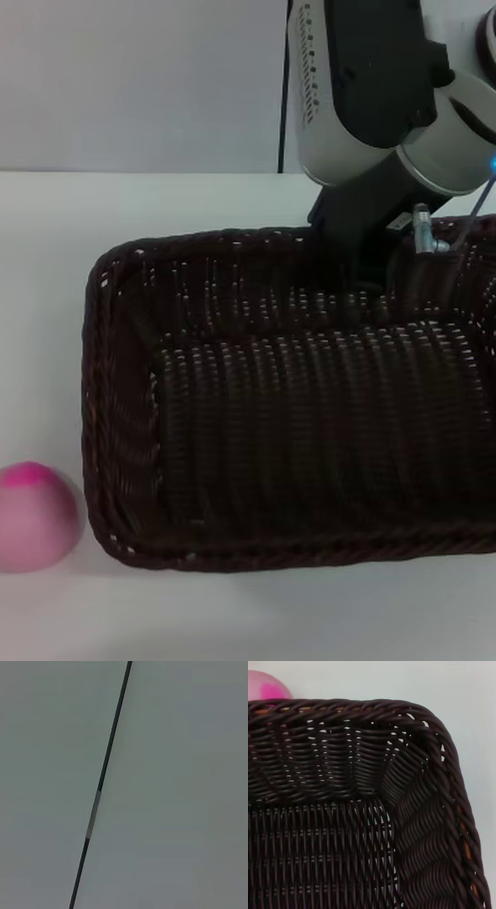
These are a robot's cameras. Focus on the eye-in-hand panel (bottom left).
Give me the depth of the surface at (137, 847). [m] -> about 0.484 metres
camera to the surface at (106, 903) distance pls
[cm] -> about 48.6 centimetres
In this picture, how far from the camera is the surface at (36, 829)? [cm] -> about 48.1 centimetres
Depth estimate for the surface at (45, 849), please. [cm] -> about 48.2 centimetres
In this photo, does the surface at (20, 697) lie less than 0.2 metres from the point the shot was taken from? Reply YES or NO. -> NO
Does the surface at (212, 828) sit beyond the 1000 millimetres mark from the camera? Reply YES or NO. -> NO
